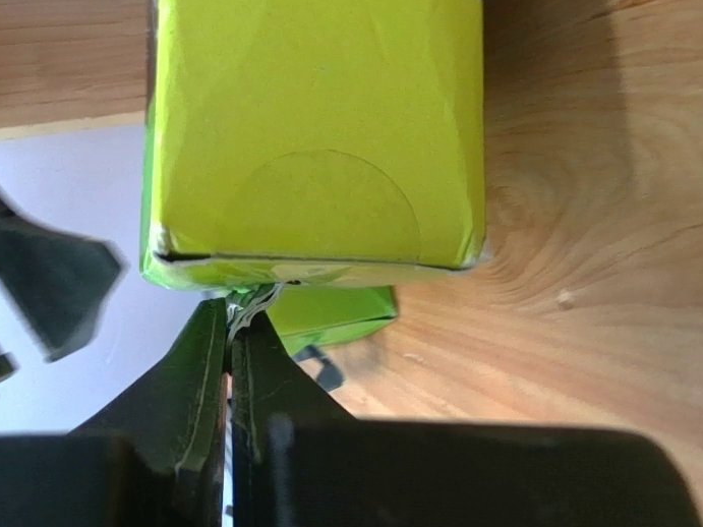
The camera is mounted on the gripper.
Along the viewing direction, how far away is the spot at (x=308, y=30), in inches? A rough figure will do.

Roughly 4 inches

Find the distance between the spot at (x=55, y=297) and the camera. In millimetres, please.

Roughly 248 millimetres

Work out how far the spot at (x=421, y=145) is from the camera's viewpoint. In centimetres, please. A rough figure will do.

Roughly 11 centimetres

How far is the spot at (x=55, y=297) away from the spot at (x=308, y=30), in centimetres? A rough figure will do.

Roughly 19 centimetres

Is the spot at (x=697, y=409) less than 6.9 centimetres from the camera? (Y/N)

N

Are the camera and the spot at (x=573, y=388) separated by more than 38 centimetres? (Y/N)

N

